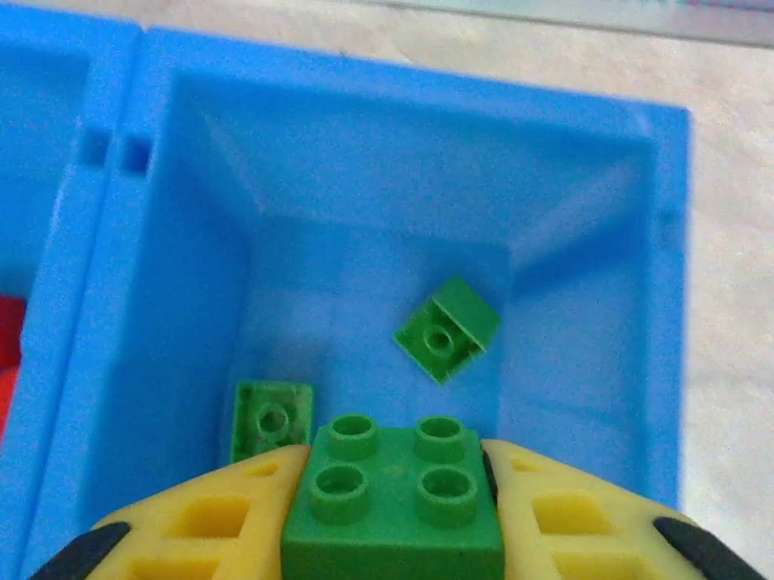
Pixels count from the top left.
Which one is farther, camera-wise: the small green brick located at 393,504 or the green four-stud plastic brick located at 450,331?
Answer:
The green four-stud plastic brick
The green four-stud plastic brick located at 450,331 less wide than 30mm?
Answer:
No
